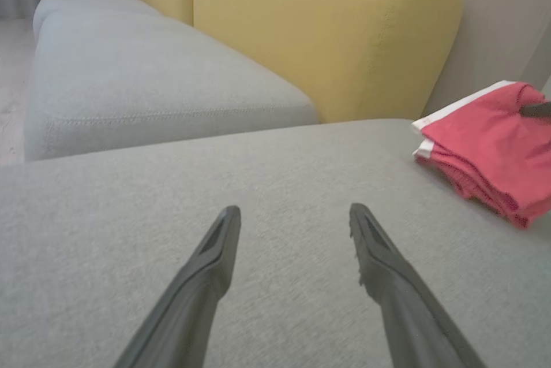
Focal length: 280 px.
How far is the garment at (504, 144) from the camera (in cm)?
31.7
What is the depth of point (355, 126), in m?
0.49
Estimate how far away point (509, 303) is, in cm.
20.5
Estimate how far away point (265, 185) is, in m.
0.27
